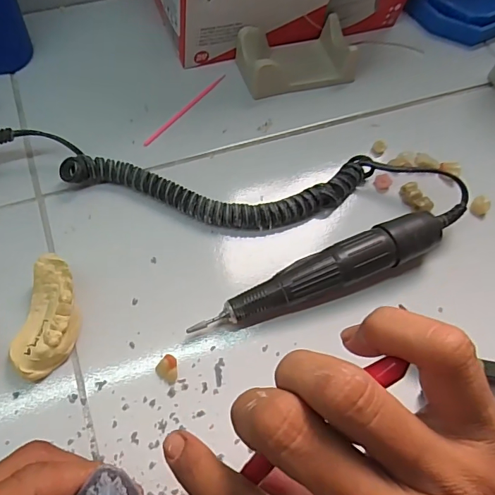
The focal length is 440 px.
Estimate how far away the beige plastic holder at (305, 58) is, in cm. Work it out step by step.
Edge pixels: (238, 68), (356, 47)
Real span ≈ 9.7 cm
Span in the image = sqrt((356 - 238)^2 + (68 - 47)^2) = 120 px
Distance from the camera = focal length * real span / span in the image = 440 * 9.7 / 120 = 35.6 cm
